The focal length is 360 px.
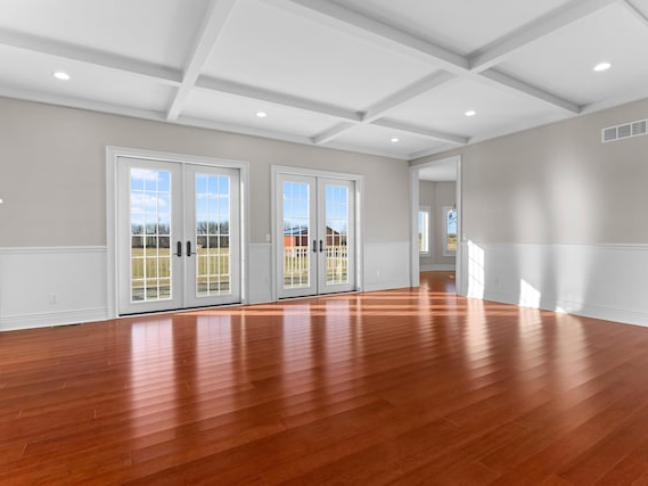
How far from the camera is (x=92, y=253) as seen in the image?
487 centimetres

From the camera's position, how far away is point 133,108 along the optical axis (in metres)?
5.00

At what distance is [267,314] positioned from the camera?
517cm

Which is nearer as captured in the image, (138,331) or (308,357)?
(308,357)

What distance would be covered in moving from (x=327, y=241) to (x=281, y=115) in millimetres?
2588

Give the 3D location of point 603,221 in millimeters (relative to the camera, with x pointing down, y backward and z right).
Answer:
(-291, -4761, 3751)

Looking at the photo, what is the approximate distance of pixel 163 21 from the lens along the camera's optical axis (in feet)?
9.89

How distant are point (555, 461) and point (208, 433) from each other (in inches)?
70.7

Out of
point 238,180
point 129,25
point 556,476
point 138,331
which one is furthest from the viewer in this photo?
point 238,180

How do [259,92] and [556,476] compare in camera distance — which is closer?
[556,476]

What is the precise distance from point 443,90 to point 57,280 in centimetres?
539

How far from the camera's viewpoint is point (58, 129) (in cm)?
465

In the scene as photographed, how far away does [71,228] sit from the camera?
475 centimetres

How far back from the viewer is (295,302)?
20.2ft

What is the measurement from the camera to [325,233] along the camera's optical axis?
691 cm

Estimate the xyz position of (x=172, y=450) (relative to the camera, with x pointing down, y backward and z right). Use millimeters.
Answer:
(1071, -1879, -781)

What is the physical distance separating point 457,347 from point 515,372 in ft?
2.33

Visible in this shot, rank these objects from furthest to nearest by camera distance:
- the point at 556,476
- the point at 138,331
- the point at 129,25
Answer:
the point at 138,331 → the point at 129,25 → the point at 556,476

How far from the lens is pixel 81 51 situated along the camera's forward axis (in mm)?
3476

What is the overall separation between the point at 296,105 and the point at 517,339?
3867mm

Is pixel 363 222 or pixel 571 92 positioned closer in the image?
pixel 571 92

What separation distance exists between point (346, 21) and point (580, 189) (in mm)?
4155

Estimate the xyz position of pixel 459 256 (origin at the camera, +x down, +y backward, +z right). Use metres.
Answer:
(0.26, -6.90, 2.62)
